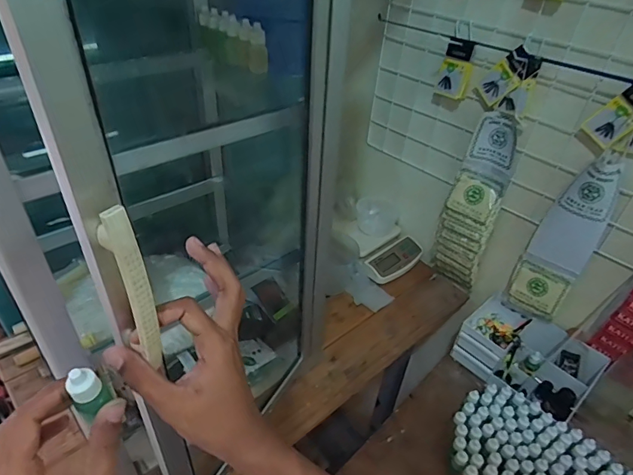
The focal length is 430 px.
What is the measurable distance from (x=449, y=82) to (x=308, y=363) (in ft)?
1.767

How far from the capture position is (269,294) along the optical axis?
0.693 m

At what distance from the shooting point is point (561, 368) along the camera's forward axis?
820 mm

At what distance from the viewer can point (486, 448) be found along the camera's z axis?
70.1 cm

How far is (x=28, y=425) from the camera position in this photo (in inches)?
10.58

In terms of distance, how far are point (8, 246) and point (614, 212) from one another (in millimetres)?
778

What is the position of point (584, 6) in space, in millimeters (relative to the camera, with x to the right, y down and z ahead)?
(377, -326, 614)

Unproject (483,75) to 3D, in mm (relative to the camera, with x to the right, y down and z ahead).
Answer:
(284, -274, 737)

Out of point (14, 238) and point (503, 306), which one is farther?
point (503, 306)

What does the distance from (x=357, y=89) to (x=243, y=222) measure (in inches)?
15.01

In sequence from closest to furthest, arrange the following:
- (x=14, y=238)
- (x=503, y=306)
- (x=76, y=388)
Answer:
1. (x=76, y=388)
2. (x=14, y=238)
3. (x=503, y=306)

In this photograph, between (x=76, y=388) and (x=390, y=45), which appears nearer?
(x=76, y=388)

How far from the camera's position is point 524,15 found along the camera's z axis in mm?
670

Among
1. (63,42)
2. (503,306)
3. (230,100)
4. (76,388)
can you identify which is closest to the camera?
(63,42)

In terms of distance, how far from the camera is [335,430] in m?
1.101

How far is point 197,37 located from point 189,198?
0.266 meters

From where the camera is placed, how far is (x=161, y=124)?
35.30 inches

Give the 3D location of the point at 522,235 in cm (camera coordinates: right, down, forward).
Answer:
(38.2, -0.4, 80.9)

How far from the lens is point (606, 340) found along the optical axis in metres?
0.772

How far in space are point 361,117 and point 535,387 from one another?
63.9 centimetres

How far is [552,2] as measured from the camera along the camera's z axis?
63.6 cm

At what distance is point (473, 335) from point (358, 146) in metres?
0.477

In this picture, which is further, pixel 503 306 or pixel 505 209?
pixel 503 306
